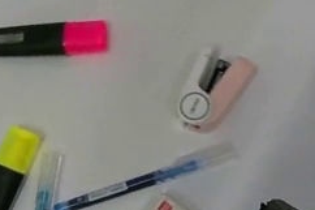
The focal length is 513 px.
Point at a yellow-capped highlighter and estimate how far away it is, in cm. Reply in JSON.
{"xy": [4, 174], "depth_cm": 38.6}
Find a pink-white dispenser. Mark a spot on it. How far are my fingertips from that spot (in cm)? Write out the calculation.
Where the fingertips would meet: pixel (116, 207), depth ≈ 14.9 cm
Pink-white dispenser: pixel (216, 90), depth ≈ 37.0 cm
Forward = object depth - fingertip depth = 37.0 - 14.9 = 22.1 cm
Right of the fingertips ≈ 6.3 cm
Down from the fingertips ≈ -5.9 cm
Total distance = √(forward² + right² + down²) = √(22.1² + 6.3² + (-5.9)²) = 23.7 cm
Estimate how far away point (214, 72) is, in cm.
37.9
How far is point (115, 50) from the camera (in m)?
0.414
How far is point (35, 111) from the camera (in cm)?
41.1
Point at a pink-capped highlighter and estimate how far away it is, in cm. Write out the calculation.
Position in the image: (44, 38)
Opposite edges: (44, 23), (46, 56)
Span in pixels = √((46 - 44)² + (56 - 23)²) = 33 px
Real span ≈ 2.7 cm
Distance from the camera = focal length · real span / span in pixels = 513 · 2.7 / 33 = 42.0 cm
